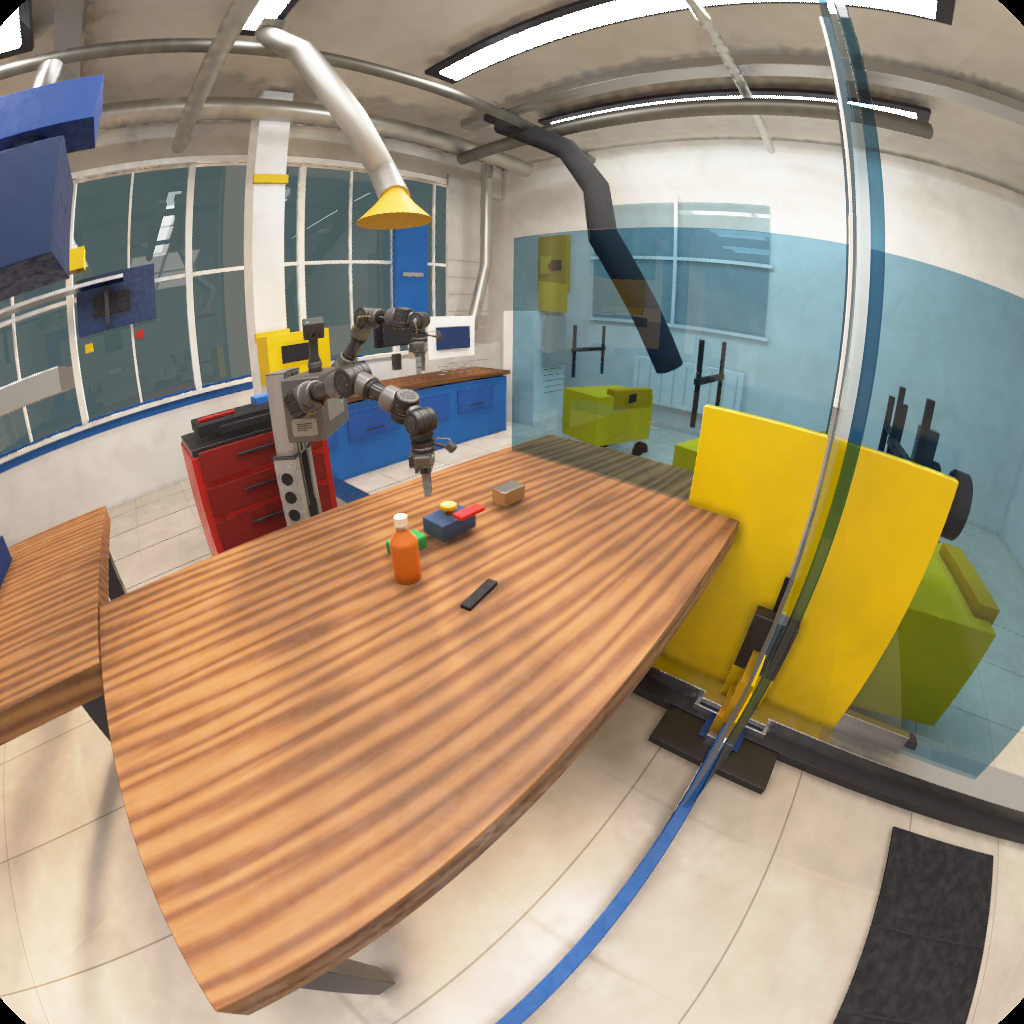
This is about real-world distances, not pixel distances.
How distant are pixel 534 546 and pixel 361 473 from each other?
325.8 cm

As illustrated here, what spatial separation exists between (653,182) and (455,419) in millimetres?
4404

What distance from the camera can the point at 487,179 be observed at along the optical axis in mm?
4989

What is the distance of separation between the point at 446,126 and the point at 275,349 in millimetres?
4024

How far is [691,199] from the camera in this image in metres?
4.248

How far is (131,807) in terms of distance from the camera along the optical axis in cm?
36.6

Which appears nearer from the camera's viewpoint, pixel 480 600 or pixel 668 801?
pixel 480 600

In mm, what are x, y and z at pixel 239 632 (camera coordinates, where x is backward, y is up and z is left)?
(-794, -270, 611)

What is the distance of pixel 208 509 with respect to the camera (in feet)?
5.825

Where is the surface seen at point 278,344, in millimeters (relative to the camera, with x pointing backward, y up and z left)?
(-3128, 1460, 2035)

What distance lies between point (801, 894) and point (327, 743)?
1526mm

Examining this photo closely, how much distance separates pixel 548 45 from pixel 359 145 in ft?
8.100

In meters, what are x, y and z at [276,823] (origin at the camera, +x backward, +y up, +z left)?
(-0.432, -0.450, 0.340)

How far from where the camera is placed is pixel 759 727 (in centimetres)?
133.5

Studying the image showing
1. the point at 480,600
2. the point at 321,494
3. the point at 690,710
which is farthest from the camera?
the point at 321,494

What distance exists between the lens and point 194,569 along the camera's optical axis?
3.271 feet

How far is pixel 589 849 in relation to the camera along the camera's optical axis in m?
1.055

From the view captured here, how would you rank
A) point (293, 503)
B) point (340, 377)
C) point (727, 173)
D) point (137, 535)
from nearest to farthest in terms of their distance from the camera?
point (340, 377)
point (293, 503)
point (137, 535)
point (727, 173)

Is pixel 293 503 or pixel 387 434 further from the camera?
pixel 387 434

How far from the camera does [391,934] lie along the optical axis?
0.761 meters

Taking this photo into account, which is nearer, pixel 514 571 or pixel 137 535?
pixel 514 571

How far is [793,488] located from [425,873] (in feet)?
4.498

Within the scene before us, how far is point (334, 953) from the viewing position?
0.287 meters
